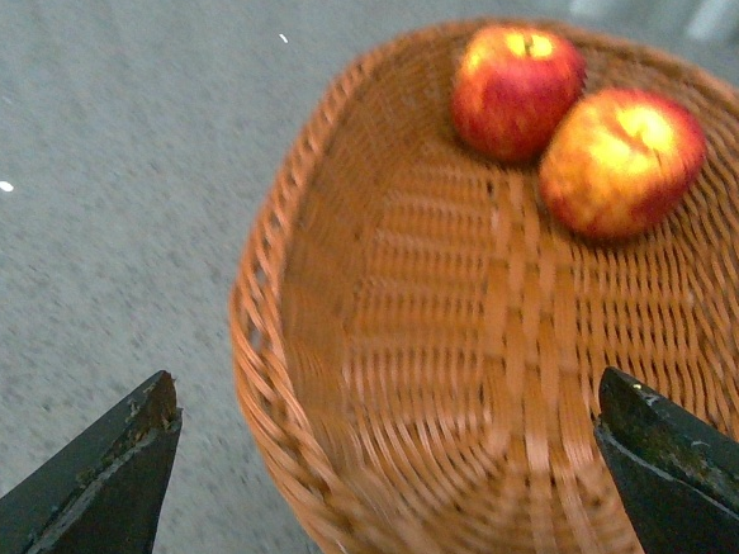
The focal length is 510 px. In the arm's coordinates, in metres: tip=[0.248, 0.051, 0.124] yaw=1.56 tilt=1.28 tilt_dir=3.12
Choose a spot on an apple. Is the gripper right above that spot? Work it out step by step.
Apple: at (520, 75)
Where the gripper would land: (355, 473)
Gap right in the image ≈ 0.087 m
Gap up in the image ≈ 0.195 m
Image right, in the arm's axes = (cos(yaw), sin(yaw)) = (cos(1.56), sin(1.56)) = (0.011, 1.000)
Image up, in the arm's axes = (-sin(yaw), cos(yaw)) = (-1.000, 0.011)
Move = gap right × image right + gap up × image up = 0.087 × (0.011, 1.000) + 0.195 × (-1.000, 0.011) = (-0.194, 0.089) m
Target = tip + move = (0.248, 0.051) + (-0.194, 0.089) = (0.054, 0.140) m
Length of the move = √((-0.194)² + 0.089²) = 0.213 m
Lined up (within 0.02 m)? 0.213 ≥ 0.02, so no
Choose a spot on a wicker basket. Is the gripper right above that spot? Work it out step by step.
Wicker basket: at (427, 332)
Where the gripper would land: (355, 473)
Gap right in the image ≈ 0.038 m
Gap up in the image ≈ 0.081 m
Image right, in the arm's axes = (cos(yaw), sin(yaw)) = (cos(1.56), sin(1.56)) = (0.011, 1.000)
Image up, in the arm's axes = (-sin(yaw), cos(yaw)) = (-1.000, 0.011)
Move = gap right × image right + gap up × image up = 0.038 × (0.011, 1.000) + 0.081 × (-1.000, 0.011) = (-0.081, 0.039) m
Target = tip + move = (0.248, 0.051) + (-0.081, 0.039) = (0.167, 0.090) m
Length of the move = √((-0.081)² + 0.039²) = 0.090 m
Lined up (within 0.02 m)? 0.090 ≥ 0.02, so no
